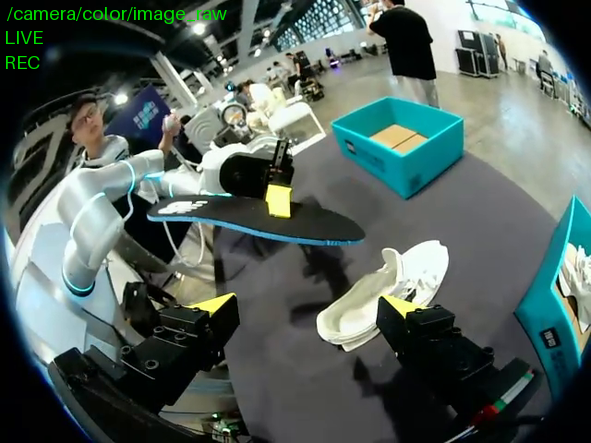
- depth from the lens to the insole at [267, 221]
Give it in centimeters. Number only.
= 18.2
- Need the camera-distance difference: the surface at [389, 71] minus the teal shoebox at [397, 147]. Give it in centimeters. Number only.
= 303.5
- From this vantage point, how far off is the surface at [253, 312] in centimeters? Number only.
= 47.2
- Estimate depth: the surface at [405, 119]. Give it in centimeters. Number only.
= 62.2
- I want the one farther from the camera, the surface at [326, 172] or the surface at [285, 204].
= surface at [326, 172]
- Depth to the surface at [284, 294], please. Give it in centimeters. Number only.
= 46.7
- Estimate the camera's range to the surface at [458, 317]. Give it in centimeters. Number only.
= 25.9
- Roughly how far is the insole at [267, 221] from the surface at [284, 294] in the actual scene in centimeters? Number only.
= 33.6
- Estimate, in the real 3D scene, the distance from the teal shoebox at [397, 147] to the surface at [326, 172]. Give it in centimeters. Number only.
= 28.5
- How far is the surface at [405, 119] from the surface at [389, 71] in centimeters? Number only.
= 514.2
